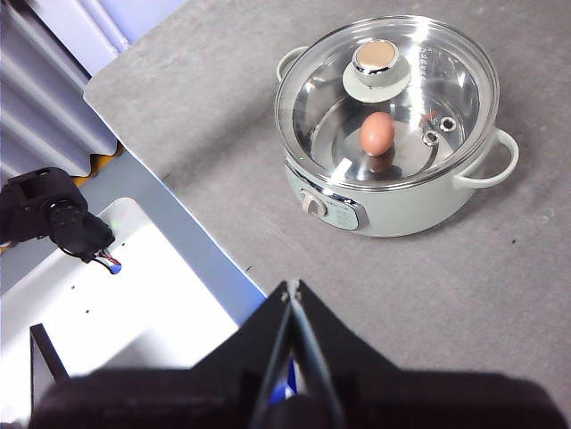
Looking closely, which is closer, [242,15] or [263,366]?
[263,366]

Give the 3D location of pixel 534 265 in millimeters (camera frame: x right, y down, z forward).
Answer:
(275, 60, 458)

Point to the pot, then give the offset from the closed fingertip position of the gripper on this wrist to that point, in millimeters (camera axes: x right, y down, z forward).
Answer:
(398, 183), offset (103, -55, 258)

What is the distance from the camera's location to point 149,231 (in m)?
0.60

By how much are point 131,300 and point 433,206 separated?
0.41 meters

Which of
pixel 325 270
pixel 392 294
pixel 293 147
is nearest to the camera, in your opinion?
pixel 293 147

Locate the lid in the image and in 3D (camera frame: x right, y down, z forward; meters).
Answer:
(383, 84), at (0.091, -0.129, 0.405)

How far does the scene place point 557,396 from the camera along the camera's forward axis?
0.40 metres

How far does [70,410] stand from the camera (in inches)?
2.05

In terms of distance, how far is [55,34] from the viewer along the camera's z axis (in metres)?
1.33

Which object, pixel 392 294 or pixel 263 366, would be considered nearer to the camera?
pixel 263 366

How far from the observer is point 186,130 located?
0.68m

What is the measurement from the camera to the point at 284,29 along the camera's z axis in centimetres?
73.2

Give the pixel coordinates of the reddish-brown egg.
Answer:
(377, 133)

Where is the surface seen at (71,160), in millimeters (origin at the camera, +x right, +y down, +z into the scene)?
(-854, -204, 1566)

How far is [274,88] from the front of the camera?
673 millimetres

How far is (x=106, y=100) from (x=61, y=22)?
78.4 centimetres

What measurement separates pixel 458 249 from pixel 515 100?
0.24 m

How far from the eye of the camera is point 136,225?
60.6 cm

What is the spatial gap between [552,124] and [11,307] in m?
0.80
